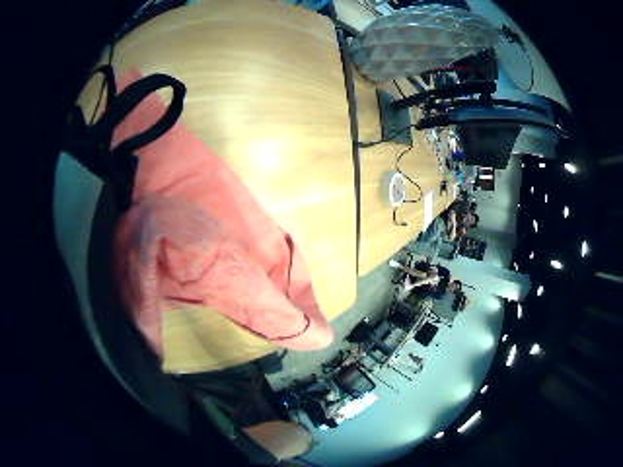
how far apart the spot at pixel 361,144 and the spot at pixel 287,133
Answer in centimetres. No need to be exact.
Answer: ~18 cm.
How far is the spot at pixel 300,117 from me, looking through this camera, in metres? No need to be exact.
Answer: ~0.25 m.
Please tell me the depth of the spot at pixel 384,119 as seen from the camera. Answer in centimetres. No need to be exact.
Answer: ~36 cm.
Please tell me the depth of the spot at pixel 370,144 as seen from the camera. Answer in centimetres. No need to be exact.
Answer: ~34 cm.
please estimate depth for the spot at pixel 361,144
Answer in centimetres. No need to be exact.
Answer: ~33 cm.
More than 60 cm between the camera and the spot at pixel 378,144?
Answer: No.
